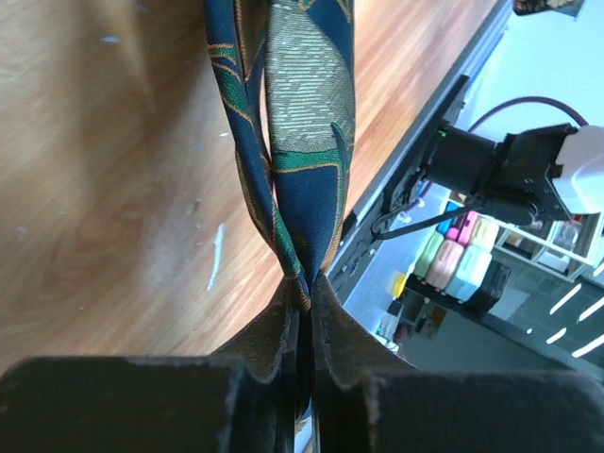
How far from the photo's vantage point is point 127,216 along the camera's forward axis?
4.82 inches

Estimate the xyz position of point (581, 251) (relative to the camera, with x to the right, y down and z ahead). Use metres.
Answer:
(2.300, 0.205, 3.278)

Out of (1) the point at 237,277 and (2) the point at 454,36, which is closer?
(1) the point at 237,277

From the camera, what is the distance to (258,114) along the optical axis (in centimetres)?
10.5

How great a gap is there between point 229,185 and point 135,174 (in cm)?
4.8

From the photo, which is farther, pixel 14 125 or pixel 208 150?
pixel 208 150

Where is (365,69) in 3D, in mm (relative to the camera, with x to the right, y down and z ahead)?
(35, -87, 225)

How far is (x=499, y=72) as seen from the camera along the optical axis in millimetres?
660

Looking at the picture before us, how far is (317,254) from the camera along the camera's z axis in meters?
0.122

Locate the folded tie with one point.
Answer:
[309, 113]

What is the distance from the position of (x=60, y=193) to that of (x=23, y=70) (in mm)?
30

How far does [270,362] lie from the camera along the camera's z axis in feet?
0.231

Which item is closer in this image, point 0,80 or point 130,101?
point 0,80

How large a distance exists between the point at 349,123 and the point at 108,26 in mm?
64

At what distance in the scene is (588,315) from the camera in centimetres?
334.1

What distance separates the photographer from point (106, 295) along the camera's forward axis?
0.129 meters

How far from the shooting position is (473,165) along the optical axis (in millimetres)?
407

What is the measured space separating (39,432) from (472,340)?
3.821m
